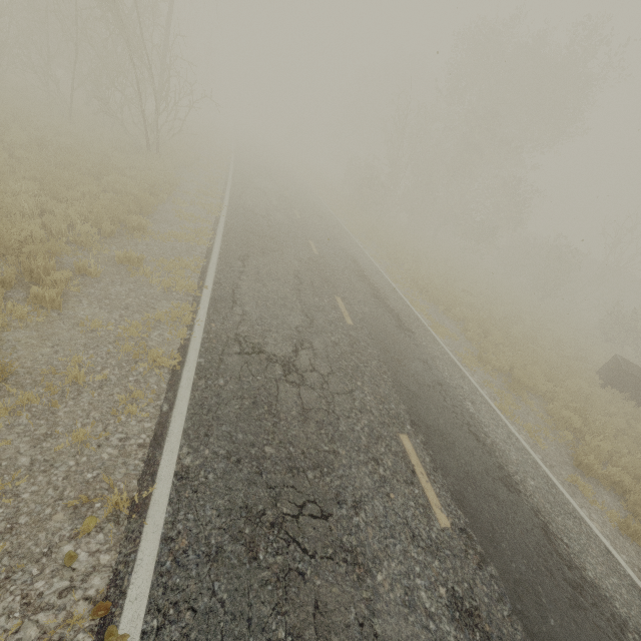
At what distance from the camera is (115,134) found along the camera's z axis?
1602 cm

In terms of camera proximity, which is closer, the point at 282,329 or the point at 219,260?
the point at 282,329

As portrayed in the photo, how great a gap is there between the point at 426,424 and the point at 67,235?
28.1 feet

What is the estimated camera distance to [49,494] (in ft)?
10.4

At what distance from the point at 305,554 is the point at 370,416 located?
2599 millimetres

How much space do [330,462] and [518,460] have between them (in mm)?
4423

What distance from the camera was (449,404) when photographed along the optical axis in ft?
23.4

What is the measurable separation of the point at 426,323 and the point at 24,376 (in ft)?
34.5

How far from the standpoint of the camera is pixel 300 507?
12.5 ft

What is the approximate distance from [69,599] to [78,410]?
6.67 feet

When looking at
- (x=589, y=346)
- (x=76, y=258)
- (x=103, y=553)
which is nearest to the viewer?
(x=103, y=553)

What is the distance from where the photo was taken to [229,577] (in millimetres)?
3016

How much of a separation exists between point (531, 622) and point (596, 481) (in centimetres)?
539

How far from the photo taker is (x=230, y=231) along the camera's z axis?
1103cm

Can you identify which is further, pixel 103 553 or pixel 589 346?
pixel 589 346

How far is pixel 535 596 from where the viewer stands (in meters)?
4.03

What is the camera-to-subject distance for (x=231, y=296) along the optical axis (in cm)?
737

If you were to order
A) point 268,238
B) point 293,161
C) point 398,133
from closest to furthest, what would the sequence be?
1. point 268,238
2. point 398,133
3. point 293,161

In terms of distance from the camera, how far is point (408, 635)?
3.14 m

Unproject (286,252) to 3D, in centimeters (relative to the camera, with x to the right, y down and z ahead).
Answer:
(-118, -237, 1125)

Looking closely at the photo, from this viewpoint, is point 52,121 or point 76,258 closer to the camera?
point 76,258

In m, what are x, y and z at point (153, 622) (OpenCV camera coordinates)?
(-1.35, 2.45, 2.60)
